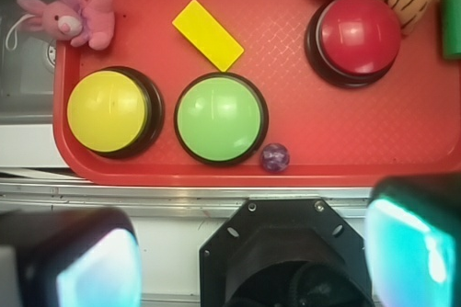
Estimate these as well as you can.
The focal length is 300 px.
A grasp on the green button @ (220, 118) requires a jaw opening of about 8 centimetres.
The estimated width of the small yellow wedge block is 3 centimetres.
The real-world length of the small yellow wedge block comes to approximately 7 centimetres.
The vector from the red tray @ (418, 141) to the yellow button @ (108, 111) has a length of 29 centimetres.
